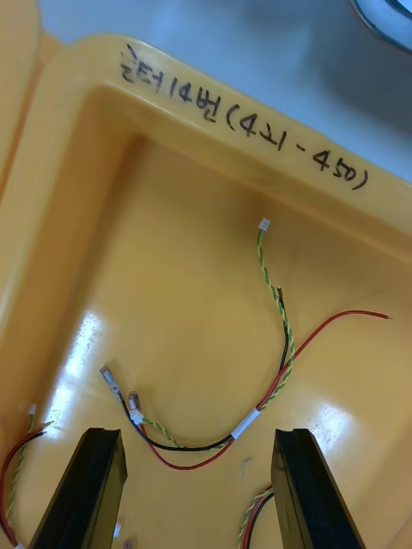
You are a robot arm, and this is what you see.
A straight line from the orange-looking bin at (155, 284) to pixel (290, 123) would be 11.0 cm long.
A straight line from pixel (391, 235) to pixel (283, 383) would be 10.8 cm long.
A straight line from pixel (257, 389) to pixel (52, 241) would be 14.3 cm long.
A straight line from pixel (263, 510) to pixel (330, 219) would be 19.6 cm long.
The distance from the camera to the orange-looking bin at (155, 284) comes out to 18.7 cm.
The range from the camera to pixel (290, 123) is 10.8 cm.
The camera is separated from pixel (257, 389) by 20.4 cm.
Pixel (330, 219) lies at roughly 17.9 cm from the camera.
